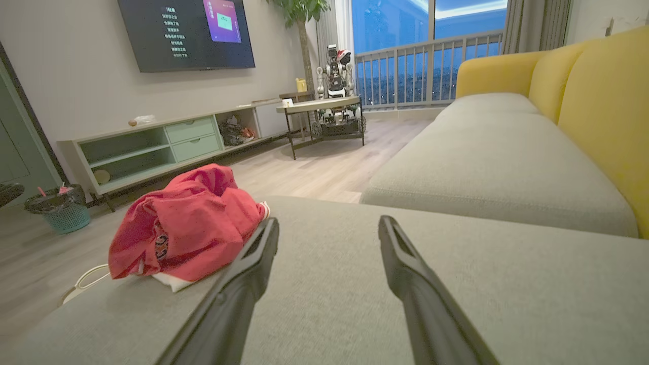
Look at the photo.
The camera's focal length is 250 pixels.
What's the distance to the fabric near column 605, row 107 from the camera position?
A. 39.0 cm
B. 65.2 cm
B
What's the distance to the garment near column 190, row 223 from the camera position?
A. 31.9 cm
B. 56.9 cm
C. 101.5 cm
D. 180.9 cm
A
What's the distance to the yellow backrest near column 553, row 67 from the camera position?
A. 237.5 cm
B. 126.0 cm
C. 66.8 cm
B
How wide should I open the fingers to get around the garment near column 190, row 223?
A. 7.3 cm
B. 2.4 cm
C. 12.7 cm
D. 4.2 cm
C
